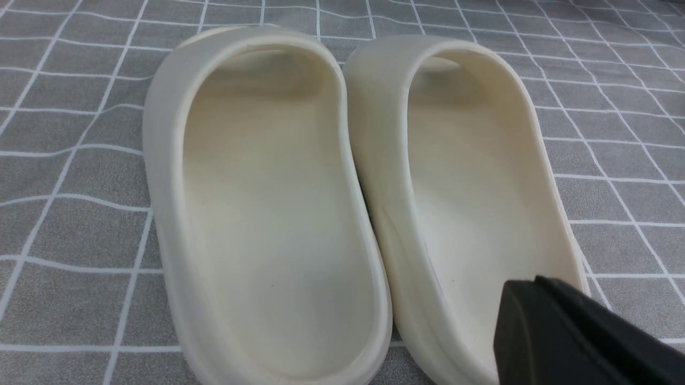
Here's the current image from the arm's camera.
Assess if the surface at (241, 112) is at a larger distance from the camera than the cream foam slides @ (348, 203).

yep

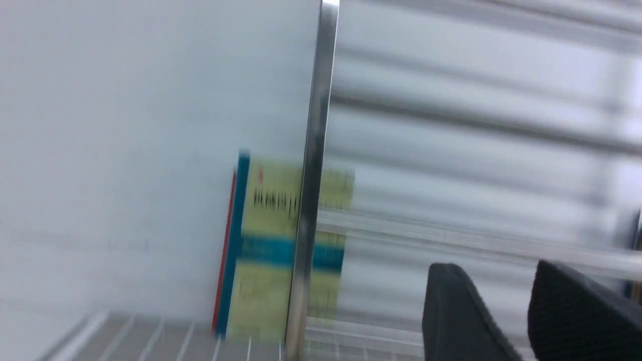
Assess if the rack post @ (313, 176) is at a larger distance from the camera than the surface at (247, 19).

nope

